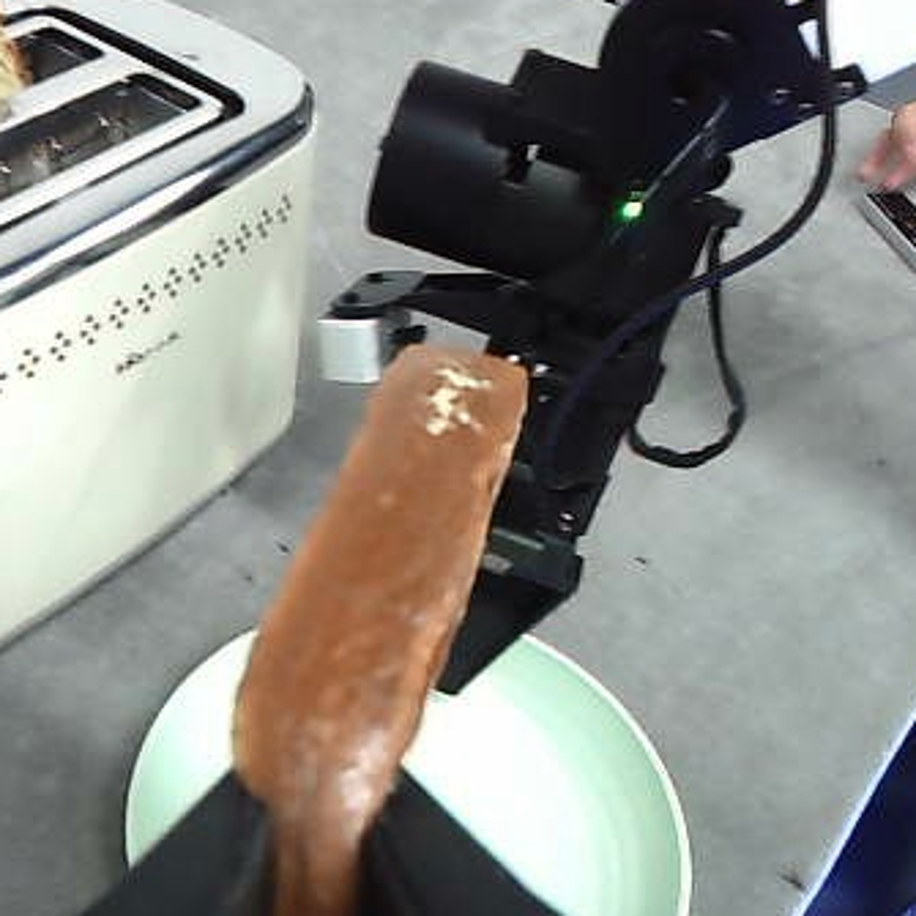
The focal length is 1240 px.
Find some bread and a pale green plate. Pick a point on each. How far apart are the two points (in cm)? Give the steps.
Bread: at (359, 627), depth ≈ 11.5 cm
Pale green plate: at (534, 758), depth ≈ 48.1 cm
Offset across the image ≈ 11.3 cm
Depth offset = 48.1 - 11.5 = 36.6 cm
Distance = √(offset across the image² + depth offset²) = √(11.3² + 36.6²) = 38.3 cm
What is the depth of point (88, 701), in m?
0.495
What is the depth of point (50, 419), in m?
0.434
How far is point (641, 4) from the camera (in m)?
0.363
